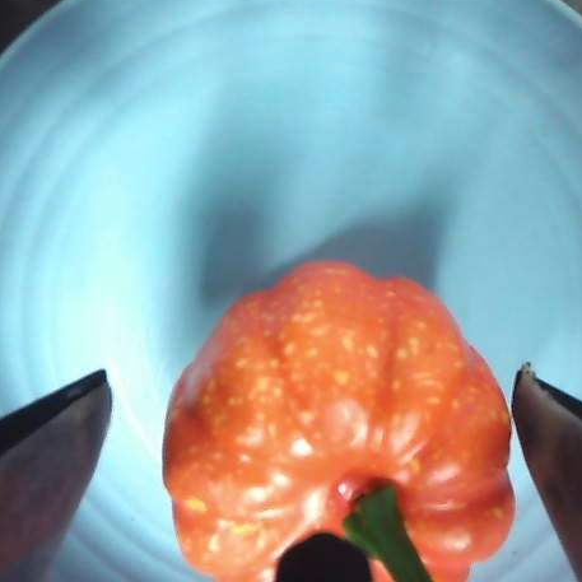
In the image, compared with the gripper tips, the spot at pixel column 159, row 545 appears lower.
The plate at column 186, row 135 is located 2.9 in from the end effector's fingertips.
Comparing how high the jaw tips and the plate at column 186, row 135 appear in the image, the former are lower.
